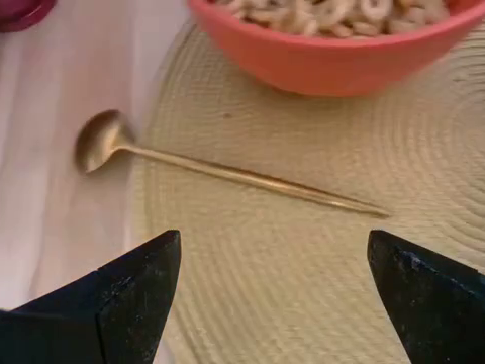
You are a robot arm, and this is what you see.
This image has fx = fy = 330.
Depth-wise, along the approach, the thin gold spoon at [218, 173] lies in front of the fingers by 8 cm.
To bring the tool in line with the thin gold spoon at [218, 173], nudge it left.
